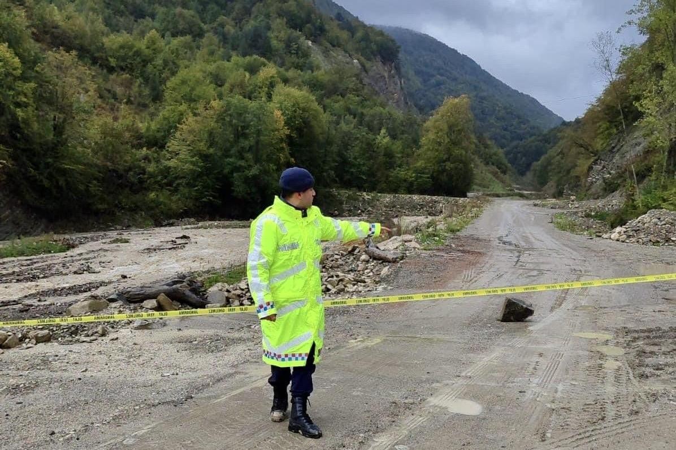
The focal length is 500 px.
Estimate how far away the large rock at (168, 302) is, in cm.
879.7
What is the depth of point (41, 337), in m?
6.44
